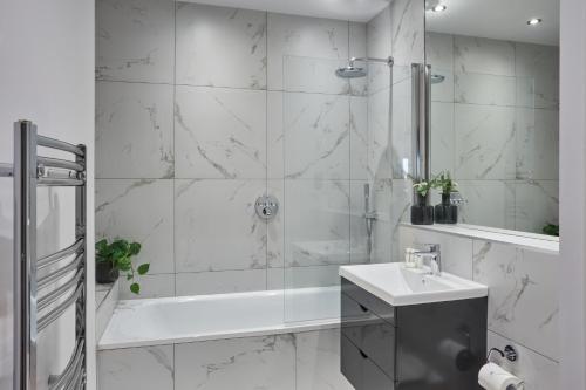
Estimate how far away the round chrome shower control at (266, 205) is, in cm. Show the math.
Endpoints: (266, 194), (266, 219)
True span ≈ 20.3 cm
Span in pixels = 219 − 194 = 25 px
Focal length ≈ 390 px
Distance = focal length × true span / span in pixels = 390 × 20.3 / 25 = 316.7 cm
